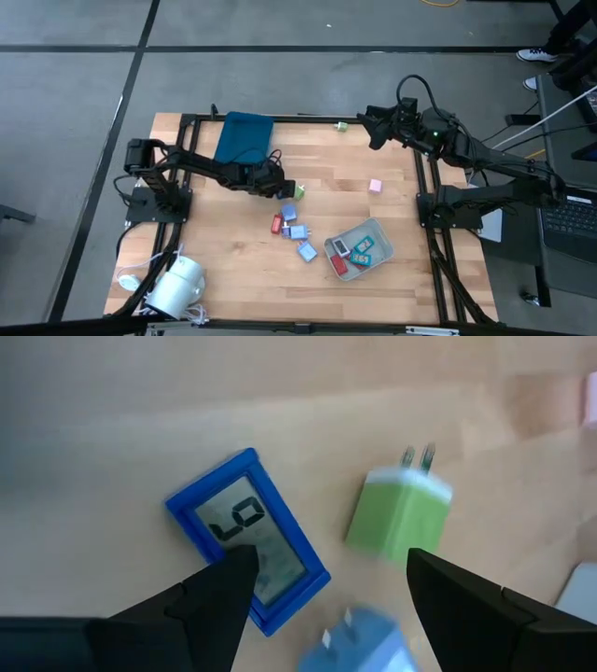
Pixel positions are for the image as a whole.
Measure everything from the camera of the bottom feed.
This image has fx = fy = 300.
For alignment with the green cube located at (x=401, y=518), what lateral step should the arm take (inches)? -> Right: 1.2 in.
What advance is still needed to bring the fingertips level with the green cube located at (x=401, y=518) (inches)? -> About 0.7 in.
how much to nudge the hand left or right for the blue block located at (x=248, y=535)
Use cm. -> Left: 2.9 cm.
